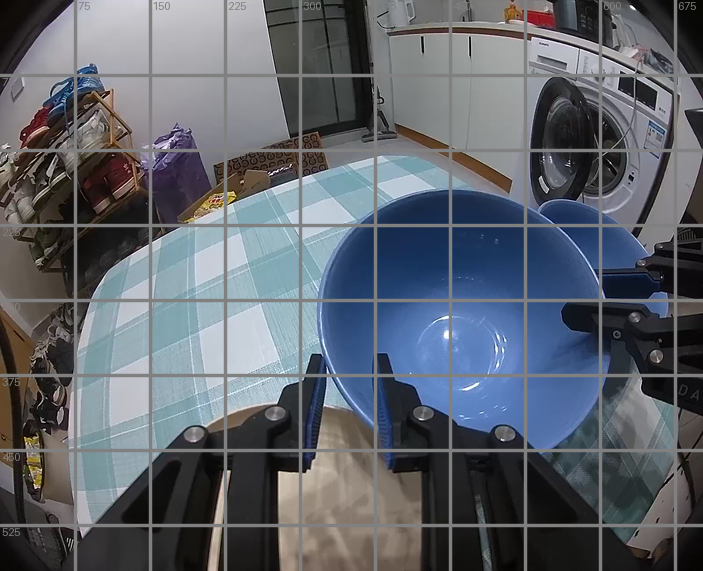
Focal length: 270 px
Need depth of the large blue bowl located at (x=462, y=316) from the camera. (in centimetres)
19.3 centimeters

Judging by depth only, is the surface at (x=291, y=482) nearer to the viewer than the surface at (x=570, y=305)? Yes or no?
no

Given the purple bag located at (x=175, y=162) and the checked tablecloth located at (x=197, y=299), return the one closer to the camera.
the checked tablecloth

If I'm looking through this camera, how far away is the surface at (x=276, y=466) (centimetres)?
6.2 centimeters

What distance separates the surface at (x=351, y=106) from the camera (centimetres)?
163.3 centimeters

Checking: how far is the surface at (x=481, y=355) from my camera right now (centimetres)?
17.9 centimeters

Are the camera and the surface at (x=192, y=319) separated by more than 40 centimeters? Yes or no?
no

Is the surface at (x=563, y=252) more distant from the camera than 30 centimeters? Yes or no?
no

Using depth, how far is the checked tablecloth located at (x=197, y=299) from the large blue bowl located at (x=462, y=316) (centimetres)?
28.4 centimeters

